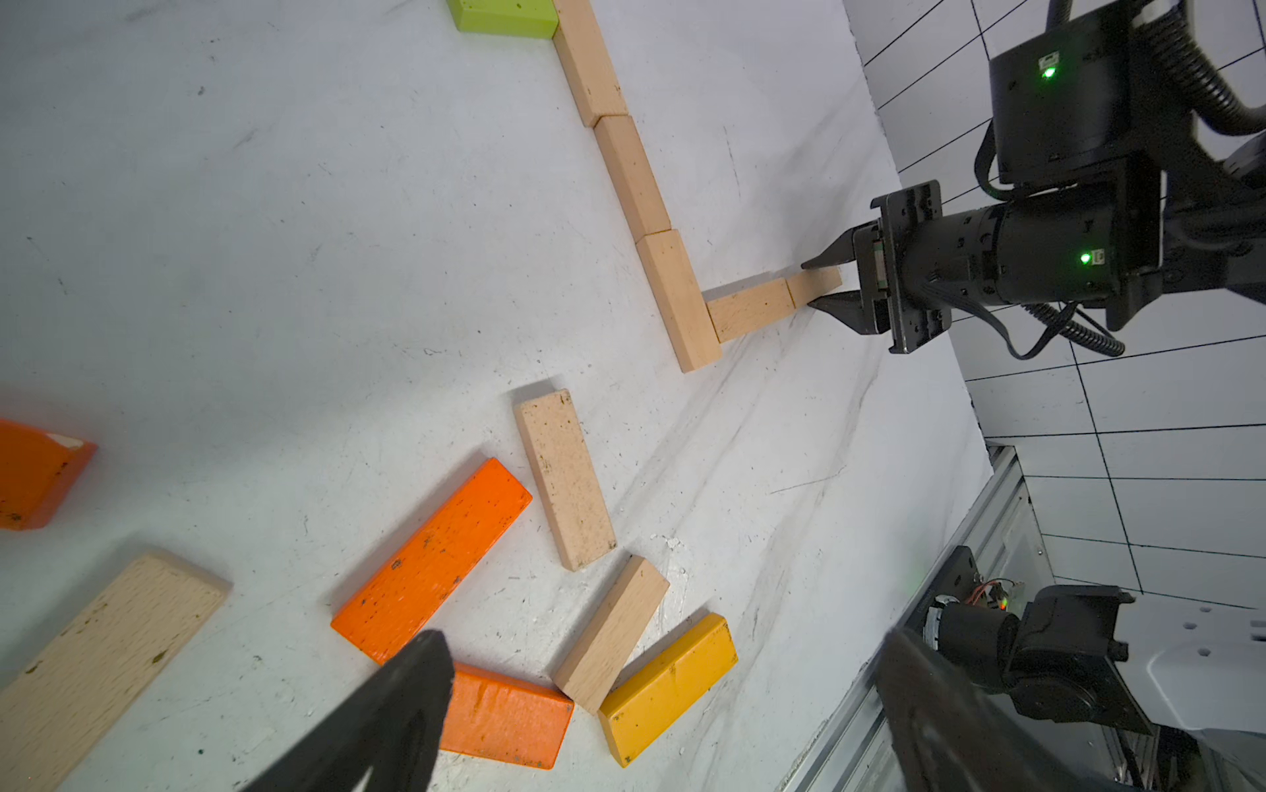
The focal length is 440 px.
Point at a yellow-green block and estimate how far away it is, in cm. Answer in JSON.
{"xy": [653, 699], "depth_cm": 24.9}
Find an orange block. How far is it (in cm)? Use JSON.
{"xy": [419, 575], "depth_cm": 19.7}
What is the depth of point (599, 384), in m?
0.27
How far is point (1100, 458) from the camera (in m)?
0.53
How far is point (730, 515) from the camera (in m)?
0.32
